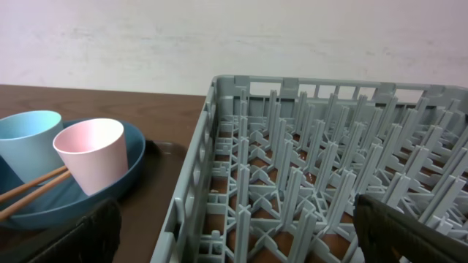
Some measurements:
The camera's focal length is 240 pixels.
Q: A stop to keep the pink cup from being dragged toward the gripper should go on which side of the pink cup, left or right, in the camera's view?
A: Right.
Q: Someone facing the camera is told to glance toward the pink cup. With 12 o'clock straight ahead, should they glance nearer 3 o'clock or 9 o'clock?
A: 3 o'clock.
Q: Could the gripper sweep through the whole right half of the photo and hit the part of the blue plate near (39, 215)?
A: No.
